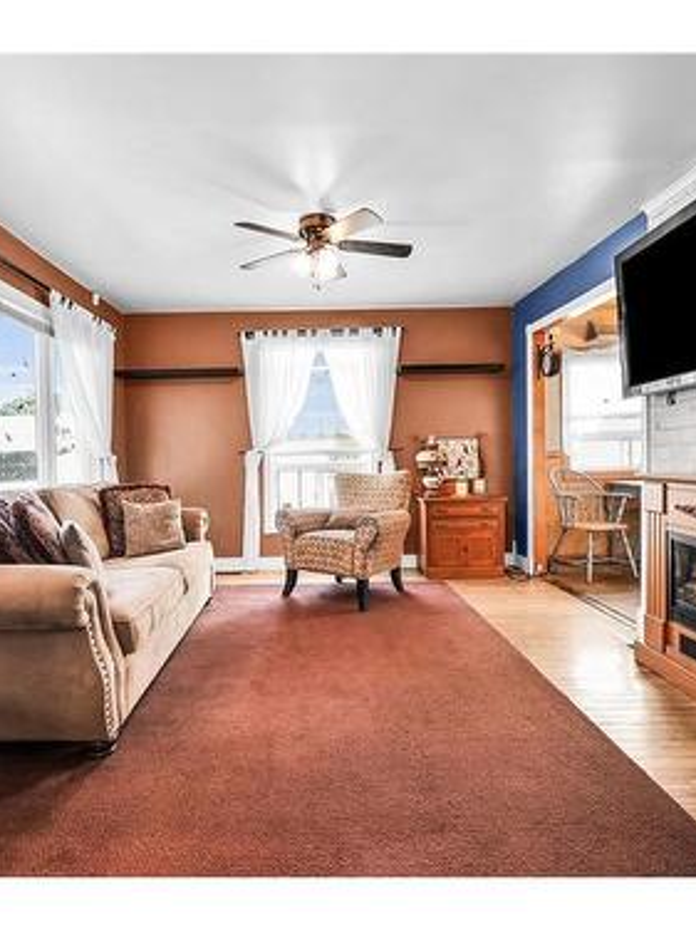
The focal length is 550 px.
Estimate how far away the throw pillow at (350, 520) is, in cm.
441.8
